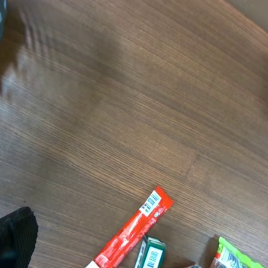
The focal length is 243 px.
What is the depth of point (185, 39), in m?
0.40
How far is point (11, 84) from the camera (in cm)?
30.0
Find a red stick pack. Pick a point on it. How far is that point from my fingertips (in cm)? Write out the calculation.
Where the fingertips would meet: pixel (155, 220), depth ≈ 9.5 cm
Red stick pack: pixel (139, 226), depth ≈ 31.9 cm
Forward = object depth - fingertip depth = 31.9 - 9.5 = 22.4 cm
Right of the fingertips ≈ -2.3 cm
Down from the fingertips ≈ 8.8 cm
Distance = √(forward² + right² + down²) = √(22.4² + (-2.3)² + 8.8²) = 24.2 cm
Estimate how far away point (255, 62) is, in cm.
44.0
